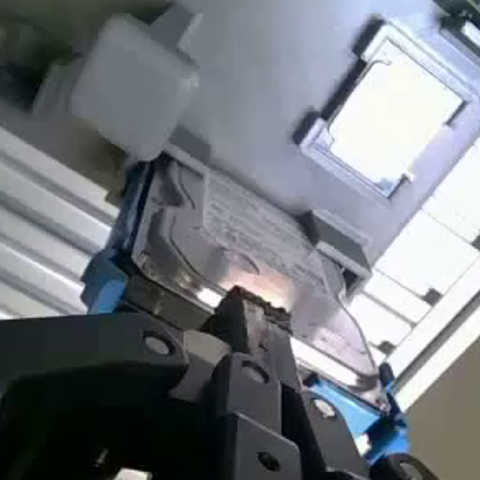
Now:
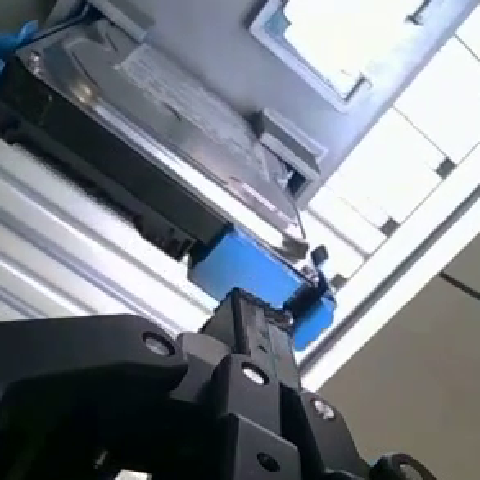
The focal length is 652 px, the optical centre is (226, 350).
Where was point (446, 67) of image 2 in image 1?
[479, 158]
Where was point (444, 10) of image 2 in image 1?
[475, 114]
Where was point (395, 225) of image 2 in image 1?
[438, 296]
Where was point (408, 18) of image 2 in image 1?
[443, 124]
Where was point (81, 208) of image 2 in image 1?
hidden
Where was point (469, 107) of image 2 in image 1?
out of view
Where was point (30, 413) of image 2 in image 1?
on the gripper
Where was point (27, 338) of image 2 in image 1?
on the gripper
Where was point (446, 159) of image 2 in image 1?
out of view
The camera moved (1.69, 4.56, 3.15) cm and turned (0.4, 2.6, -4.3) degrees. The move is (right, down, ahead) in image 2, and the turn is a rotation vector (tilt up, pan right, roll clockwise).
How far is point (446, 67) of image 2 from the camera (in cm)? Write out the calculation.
In image 1: (479, 158)
Lens distortion: small
With the camera's turn undone = (479, 158) rotated by (-0.4, -2.6, 4.3) degrees = (458, 184)
Shift in y = 184 - 67 = 117 px
Pixels from centre = 184 - 350 = -166 px
Depth = (focal length * move down - pixels from centre * move ahead) / shift = (652 * 4.56 - (-166) * 3.15) / 117 = (2973.12 - (-522.9)) / 117 = 3496.02 / 117 = 29.9 cm
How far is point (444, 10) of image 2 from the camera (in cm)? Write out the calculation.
In image 1: (475, 114)
Lens distortion: small
With the camera's turn undone = (475, 114) rotated by (-0.4, -2.6, 4.3) degrees = (458, 141)
Shift in y = 141 - 10 = 131 px
Pixels from centre = 141 - 350 = -209 px
Depth = (focal length * move down - pixels from centre * move ahead) / shift = (652 * 4.56 - (-209) * 3.15) / 131 = (2973.12 - (-658.35)) / 131 = 3631.47 / 131 = 27.7 cm
